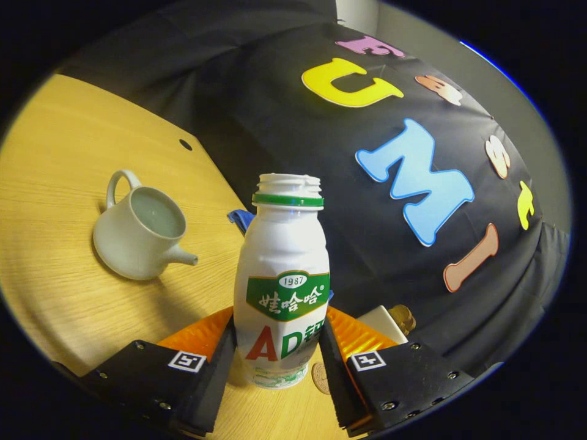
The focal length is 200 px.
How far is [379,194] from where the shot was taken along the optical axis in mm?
451

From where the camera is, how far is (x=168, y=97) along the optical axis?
45.5cm

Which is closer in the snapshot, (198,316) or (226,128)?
(198,316)

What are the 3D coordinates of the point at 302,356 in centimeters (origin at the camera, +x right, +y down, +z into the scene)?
(0.8, 9.7, 9.5)

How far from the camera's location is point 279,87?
50.1cm

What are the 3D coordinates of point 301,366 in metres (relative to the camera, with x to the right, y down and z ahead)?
(0.008, 0.113, 0.098)

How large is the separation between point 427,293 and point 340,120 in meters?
0.61

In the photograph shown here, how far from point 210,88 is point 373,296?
935mm

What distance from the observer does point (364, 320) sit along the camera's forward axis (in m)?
0.41

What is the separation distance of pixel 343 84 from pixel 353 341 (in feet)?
2.29

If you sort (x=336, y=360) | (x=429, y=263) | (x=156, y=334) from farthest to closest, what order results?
(x=429, y=263) > (x=156, y=334) > (x=336, y=360)

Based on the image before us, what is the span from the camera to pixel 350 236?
47.1 centimetres

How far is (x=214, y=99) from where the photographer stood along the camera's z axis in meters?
0.54

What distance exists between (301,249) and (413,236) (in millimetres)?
470

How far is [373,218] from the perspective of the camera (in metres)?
0.46

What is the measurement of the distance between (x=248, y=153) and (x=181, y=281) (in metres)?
0.44

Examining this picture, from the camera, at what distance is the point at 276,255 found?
0.08 m

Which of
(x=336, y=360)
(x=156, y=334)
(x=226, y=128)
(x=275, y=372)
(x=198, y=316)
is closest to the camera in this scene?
(x=336, y=360)

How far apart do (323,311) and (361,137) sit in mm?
501

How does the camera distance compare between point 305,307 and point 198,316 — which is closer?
point 305,307

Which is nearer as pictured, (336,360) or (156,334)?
(336,360)

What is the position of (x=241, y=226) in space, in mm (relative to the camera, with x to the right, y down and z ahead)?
(-122, 17, 449)

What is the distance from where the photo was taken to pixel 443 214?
42.1cm
